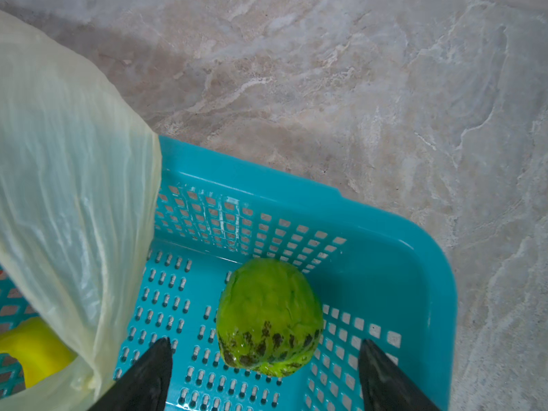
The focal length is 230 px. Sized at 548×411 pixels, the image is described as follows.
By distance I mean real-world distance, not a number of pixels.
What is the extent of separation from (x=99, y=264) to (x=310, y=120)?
0.211m

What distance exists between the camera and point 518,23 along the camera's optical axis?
11.67 inches

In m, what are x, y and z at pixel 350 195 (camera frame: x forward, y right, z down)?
(0.224, 0.072, -0.008)

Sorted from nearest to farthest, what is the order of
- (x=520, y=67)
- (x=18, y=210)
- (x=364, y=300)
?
(x=18, y=210) < (x=364, y=300) < (x=520, y=67)

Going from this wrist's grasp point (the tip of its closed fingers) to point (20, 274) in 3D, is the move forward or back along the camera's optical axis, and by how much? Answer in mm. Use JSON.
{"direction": "back", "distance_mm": 21}

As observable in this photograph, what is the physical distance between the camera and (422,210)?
0.743 ft

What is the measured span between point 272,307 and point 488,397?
0.217m

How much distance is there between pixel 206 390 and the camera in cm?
17.5

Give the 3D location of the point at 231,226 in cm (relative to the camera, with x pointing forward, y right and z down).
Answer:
(14.9, -2.8, 1.3)

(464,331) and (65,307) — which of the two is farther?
(464,331)

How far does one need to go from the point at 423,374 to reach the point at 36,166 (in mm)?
171

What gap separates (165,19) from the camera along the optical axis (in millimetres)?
254

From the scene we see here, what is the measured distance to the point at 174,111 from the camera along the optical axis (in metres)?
0.229

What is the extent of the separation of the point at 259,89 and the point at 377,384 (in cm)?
24.1

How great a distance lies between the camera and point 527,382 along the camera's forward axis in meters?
0.199

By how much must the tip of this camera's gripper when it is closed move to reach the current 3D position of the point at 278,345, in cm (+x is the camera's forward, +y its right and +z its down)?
(3.3, 0.7, 1.7)

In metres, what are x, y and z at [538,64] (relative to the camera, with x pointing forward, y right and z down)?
(0.284, 0.300, -0.149)

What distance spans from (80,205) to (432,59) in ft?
1.135

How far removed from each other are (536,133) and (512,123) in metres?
0.027

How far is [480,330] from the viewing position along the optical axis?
0.205m

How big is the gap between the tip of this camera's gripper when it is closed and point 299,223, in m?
0.058

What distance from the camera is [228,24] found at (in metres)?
0.259

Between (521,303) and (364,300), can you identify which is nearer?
(364,300)

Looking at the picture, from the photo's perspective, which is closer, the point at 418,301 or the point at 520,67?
the point at 418,301

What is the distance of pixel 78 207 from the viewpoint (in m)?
0.083

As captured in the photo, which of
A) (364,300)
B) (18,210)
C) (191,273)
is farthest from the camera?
(191,273)

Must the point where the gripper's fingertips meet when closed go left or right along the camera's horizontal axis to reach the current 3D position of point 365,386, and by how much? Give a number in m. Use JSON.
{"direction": "right", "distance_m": 0.038}
